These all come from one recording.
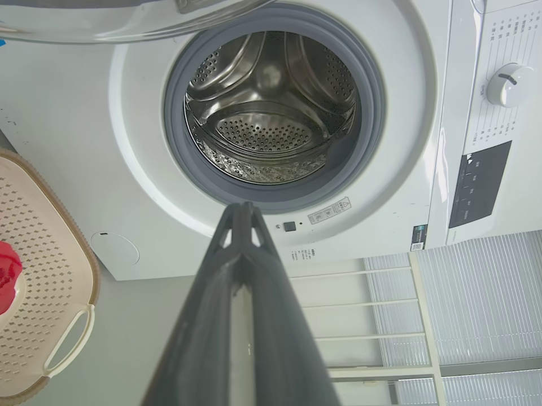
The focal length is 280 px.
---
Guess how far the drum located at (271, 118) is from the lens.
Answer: The range from the camera to the drum located at (271, 118) is 32.9 in.
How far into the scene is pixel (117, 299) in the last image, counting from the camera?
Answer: By my estimate, pixel (117, 299) in the last image is 27.9 in from the camera.
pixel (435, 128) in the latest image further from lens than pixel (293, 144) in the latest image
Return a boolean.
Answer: false
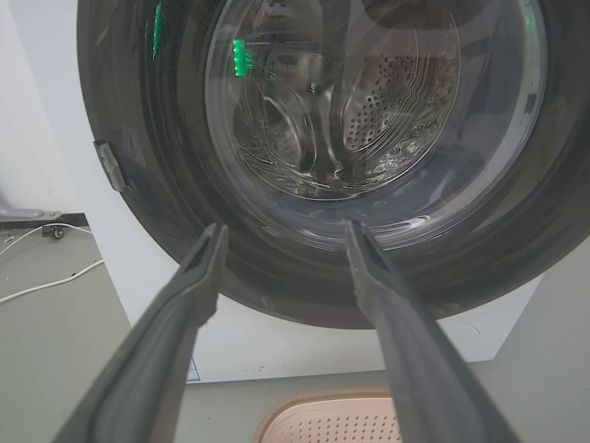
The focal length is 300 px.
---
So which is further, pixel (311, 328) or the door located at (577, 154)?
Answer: Of pixel (311, 328) and the door located at (577, 154), the one farther from the camera is pixel (311, 328).
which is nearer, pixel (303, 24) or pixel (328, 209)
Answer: Of pixel (303, 24) and pixel (328, 209), the shallower in depth is pixel (303, 24).
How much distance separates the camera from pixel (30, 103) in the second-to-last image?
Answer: Pixel (30, 103) in the second-to-last image sits 15.9 in from the camera.
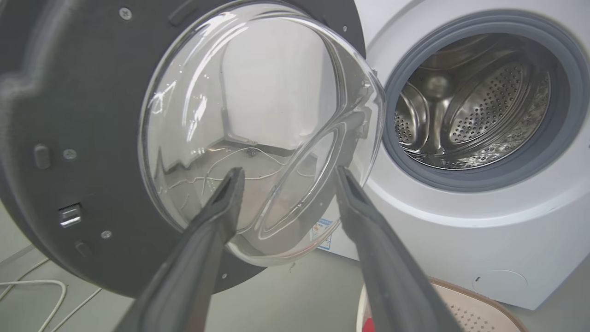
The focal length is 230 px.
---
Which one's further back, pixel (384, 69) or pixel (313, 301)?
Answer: Of pixel (384, 69) and pixel (313, 301), the more distant from the viewpoint is pixel (313, 301).
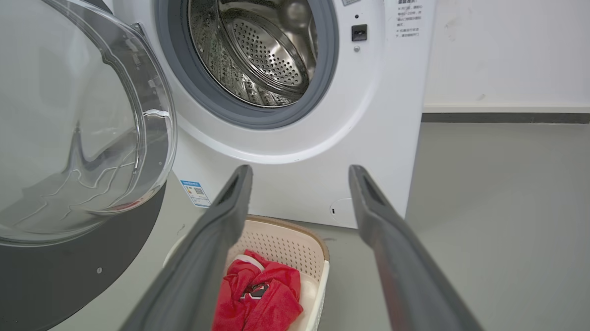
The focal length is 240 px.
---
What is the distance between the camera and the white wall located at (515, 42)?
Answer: The camera is separated from the white wall located at (515, 42) by 29.6 in.
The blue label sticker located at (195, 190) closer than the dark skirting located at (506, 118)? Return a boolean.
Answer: true
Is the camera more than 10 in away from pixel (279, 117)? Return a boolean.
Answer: true
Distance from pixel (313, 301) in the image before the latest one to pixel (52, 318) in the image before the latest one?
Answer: The distance from pixel (52, 318) in the image before the latest one to pixel (313, 301) in the image before the latest one is 26.3 in.
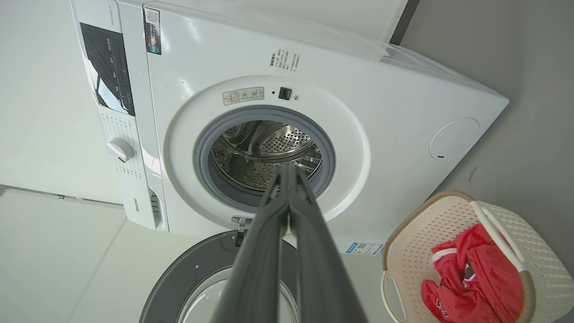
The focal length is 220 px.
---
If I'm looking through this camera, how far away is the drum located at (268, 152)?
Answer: The camera is separated from the drum located at (268, 152) by 38.6 in.
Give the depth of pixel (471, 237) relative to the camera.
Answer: By my estimate, pixel (471, 237) is 17.8 in from the camera.
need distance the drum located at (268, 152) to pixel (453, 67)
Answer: The estimated distance from pixel (453, 67) to the drum located at (268, 152) is 27.8 in.
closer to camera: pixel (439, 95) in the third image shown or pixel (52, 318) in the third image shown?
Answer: From the camera's viewpoint, the closer of pixel (439, 95) in the third image shown and pixel (52, 318) in the third image shown is pixel (52, 318) in the third image shown.
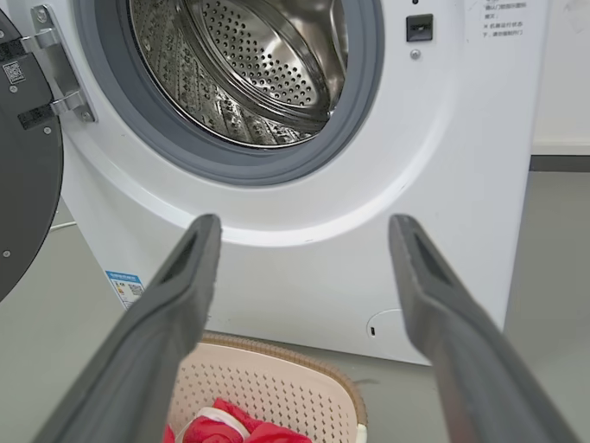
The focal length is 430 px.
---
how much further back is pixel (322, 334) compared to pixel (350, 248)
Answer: With pixel (350, 248) set to zero depth, pixel (322, 334) sits at 4.8 in.
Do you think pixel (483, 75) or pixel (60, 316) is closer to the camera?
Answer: Weighing pixel (483, 75) against pixel (60, 316) for camera distance, the nearer is pixel (483, 75).
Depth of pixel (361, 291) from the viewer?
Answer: In this image, the depth of pixel (361, 291) is roughly 21.9 in.
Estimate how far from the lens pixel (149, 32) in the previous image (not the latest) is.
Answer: From where the picture was taken, pixel (149, 32) in the previous image (not the latest) is about 13.5 in away.
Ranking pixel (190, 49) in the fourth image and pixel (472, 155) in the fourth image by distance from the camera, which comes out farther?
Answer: Between pixel (190, 49) in the fourth image and pixel (472, 155) in the fourth image, the greater distance from the camera belongs to pixel (472, 155) in the fourth image.
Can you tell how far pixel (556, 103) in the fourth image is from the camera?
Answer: Along the camera's viewing axis, pixel (556, 103) in the fourth image is 32.2 in out.
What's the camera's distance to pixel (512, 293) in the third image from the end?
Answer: Seen from the camera, pixel (512, 293) in the third image from the end lies at a depth of 18.9 in.
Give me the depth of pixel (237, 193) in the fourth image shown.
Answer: Pixel (237, 193) in the fourth image shown lies at roughly 3.7 in from the camera.
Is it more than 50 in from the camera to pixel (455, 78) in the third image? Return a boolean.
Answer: false
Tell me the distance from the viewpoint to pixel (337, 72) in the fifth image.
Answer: The distance between the camera and pixel (337, 72) in the fifth image comes out to 15.2 in.
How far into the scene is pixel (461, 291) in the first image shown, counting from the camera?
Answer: Pixel (461, 291) in the first image shown sits 71.2 in from the camera.
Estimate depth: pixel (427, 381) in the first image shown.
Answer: Relative to the camera, pixel (427, 381) in the first image shown sits at a depth of 67.8 in.
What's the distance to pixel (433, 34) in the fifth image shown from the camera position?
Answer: The image puts pixel (433, 34) in the fifth image shown at a depth of 28.5 in.
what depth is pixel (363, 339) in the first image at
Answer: The distance between the camera and pixel (363, 339) in the first image comes out to 73.6 in.
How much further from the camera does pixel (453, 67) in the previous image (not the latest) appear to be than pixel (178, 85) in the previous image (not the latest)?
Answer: The front-to-back separation from pixel (178, 85) in the previous image (not the latest) back to pixel (453, 67) in the previous image (not the latest) is 9.0 in.
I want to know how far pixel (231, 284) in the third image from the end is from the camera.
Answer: Seen from the camera, pixel (231, 284) in the third image from the end lies at a depth of 19.7 in.
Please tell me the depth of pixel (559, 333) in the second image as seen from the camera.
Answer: Measured from the camera, pixel (559, 333) in the second image is 25.2 in away.
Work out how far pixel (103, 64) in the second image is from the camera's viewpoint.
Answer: The range from the camera to pixel (103, 64) in the second image is 9.2 in.
